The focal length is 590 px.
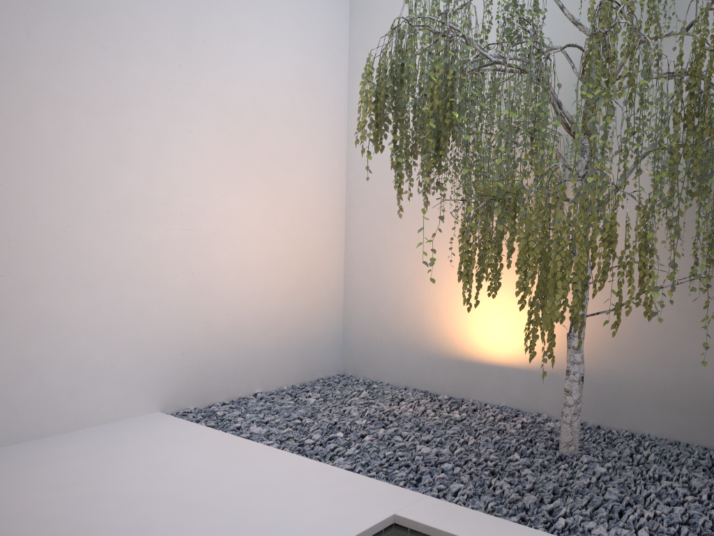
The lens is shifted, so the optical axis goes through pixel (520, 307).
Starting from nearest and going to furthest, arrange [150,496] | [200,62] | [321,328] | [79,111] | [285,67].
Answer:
[150,496] → [79,111] → [200,62] → [285,67] → [321,328]

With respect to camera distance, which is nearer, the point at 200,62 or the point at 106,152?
the point at 106,152

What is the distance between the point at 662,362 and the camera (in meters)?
3.53

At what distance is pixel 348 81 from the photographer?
4.64 m

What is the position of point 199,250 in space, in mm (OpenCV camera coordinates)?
(-2070, -362, 3744)

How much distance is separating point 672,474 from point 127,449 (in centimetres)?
281

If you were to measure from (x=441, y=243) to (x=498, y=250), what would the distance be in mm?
1913

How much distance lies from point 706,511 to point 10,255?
3.60m

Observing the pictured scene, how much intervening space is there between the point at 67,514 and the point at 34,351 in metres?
1.20

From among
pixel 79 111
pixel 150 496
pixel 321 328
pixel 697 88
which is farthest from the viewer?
pixel 321 328

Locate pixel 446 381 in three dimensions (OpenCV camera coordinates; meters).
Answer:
(-0.55, 0.55, 4.36)

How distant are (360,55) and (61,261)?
8.29 feet

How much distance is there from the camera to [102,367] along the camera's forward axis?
3.33 metres

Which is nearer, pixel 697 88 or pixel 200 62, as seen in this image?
pixel 697 88

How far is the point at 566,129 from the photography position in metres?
3.01

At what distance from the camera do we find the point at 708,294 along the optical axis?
3189mm

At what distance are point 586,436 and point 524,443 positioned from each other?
0.41 metres

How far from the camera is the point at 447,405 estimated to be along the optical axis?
4077mm

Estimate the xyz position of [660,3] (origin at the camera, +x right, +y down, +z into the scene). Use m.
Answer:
(0.77, -1.75, 3.39)

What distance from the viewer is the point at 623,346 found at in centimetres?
365

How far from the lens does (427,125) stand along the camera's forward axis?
2349 mm

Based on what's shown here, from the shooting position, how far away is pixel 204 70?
3657 millimetres

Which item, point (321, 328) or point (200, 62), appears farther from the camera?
point (321, 328)
